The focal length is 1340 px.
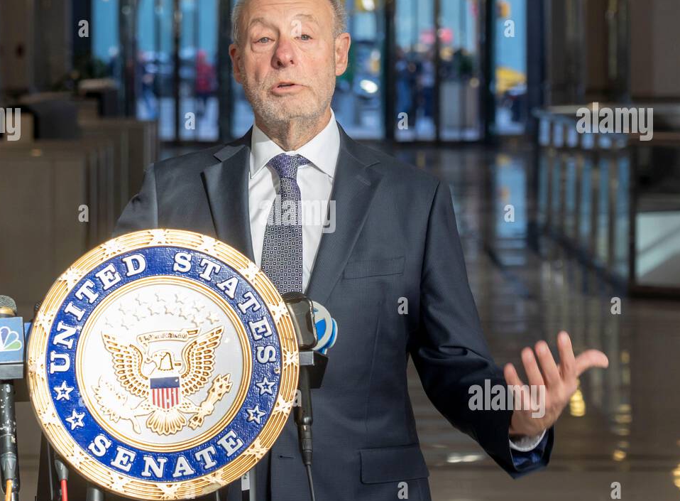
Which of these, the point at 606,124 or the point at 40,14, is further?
the point at 40,14

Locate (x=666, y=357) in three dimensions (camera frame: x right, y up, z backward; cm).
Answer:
(164, -54, -678)

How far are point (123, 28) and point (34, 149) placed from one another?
50.4 ft

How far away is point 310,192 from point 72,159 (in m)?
6.87

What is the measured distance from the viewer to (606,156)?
952 cm

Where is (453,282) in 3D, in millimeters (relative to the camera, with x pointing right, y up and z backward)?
(147, -41, -1739)

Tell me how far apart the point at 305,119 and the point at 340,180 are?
0.33 feet

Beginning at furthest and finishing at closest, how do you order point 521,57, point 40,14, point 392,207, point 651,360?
point 521,57 > point 40,14 > point 651,360 > point 392,207

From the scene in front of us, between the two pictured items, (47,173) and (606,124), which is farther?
(606,124)

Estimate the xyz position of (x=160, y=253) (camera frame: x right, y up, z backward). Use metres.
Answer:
(-0.19, 0.00, -1.41)

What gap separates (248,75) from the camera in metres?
1.62

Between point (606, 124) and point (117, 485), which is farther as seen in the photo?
point (606, 124)

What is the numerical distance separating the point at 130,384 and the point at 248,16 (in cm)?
49

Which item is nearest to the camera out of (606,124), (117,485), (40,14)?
(117,485)

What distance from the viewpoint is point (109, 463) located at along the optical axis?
139 cm

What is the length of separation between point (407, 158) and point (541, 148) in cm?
742

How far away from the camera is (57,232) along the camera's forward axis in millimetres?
8354

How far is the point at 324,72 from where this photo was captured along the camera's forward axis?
63.9 inches

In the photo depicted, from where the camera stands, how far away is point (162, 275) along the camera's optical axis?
1.41 meters

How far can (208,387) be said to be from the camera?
1414 millimetres

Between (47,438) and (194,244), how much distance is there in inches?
10.0

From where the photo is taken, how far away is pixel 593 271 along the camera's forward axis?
9877mm

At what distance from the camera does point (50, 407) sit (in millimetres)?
1387
